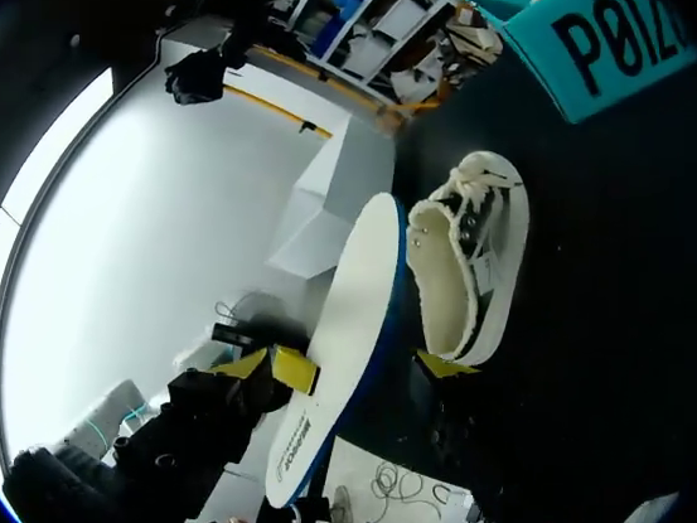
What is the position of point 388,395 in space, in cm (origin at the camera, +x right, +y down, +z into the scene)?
(5.9, 19.1, 34.5)

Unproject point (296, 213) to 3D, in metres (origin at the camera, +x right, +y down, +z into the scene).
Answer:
(-0.166, -0.154, 0.836)

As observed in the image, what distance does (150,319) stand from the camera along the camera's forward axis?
120.6 centimetres

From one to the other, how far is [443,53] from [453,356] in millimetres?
2013

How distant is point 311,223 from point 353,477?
60.60 inches

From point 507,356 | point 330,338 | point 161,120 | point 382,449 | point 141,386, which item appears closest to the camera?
point 330,338

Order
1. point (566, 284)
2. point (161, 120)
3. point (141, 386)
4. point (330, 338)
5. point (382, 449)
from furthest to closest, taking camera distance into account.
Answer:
point (161, 120)
point (141, 386)
point (382, 449)
point (566, 284)
point (330, 338)

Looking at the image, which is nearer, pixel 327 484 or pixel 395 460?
pixel 395 460

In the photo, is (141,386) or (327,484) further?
(327,484)

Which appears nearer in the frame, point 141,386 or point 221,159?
point 141,386

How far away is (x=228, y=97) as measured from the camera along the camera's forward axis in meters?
1.674

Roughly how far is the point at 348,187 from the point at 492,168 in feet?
0.969

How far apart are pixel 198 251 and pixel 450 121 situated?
1507 mm

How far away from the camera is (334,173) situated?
485 mm

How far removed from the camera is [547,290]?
0.208 meters

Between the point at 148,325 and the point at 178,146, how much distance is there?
120.7 centimetres

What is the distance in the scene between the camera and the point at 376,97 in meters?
2.119

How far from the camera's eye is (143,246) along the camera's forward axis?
1254 millimetres

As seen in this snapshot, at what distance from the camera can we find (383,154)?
1.895 ft

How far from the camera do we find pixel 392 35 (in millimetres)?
1464

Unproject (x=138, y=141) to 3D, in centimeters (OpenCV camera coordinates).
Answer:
(-148.7, -85.0, 130.3)

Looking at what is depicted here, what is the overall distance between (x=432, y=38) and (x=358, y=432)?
8.524 ft

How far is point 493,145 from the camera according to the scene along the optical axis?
0.332 m
